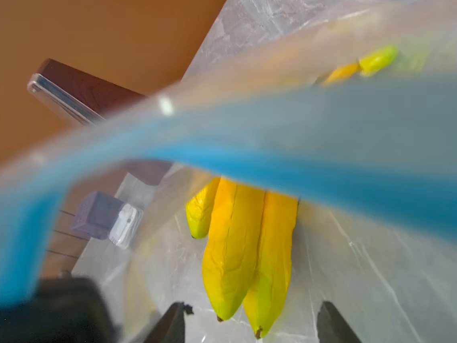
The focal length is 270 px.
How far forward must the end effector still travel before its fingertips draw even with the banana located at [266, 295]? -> It's 5.4 centimetres.
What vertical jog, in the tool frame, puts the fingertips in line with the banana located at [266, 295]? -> Go 5.7 centimetres down.
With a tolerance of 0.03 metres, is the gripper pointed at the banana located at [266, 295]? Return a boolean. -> False
